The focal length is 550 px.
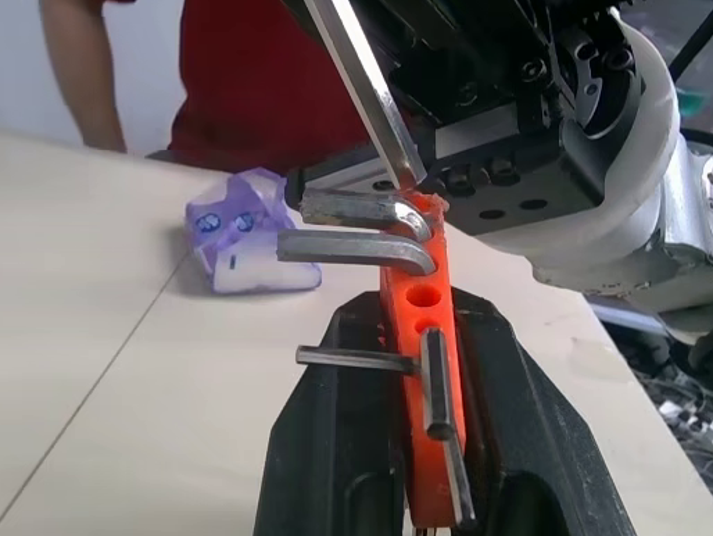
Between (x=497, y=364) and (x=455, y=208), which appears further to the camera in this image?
(x=455, y=208)

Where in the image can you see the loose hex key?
(348, 53)

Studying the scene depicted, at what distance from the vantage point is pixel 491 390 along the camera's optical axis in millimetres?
67

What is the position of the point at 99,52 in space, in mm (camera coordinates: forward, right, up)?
(683, -325, 273)

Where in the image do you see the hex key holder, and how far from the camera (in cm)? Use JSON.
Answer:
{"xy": [426, 481], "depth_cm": 6.4}

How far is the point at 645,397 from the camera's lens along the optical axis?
43.0cm

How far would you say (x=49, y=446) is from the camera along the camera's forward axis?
27.7cm

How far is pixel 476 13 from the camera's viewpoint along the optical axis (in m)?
0.093

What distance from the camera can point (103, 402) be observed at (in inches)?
12.20

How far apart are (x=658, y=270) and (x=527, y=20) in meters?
0.119

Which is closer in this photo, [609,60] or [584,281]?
[609,60]

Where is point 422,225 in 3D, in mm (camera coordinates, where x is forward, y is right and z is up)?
(74, 9, 6)

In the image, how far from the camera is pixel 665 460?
0.367 metres

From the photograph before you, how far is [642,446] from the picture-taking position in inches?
14.78

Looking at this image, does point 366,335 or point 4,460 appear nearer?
point 366,335

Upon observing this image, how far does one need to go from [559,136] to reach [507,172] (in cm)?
1.2

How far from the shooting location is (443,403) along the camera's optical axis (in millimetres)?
62

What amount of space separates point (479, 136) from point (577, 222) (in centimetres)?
4.3

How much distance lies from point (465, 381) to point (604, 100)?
0.090 meters
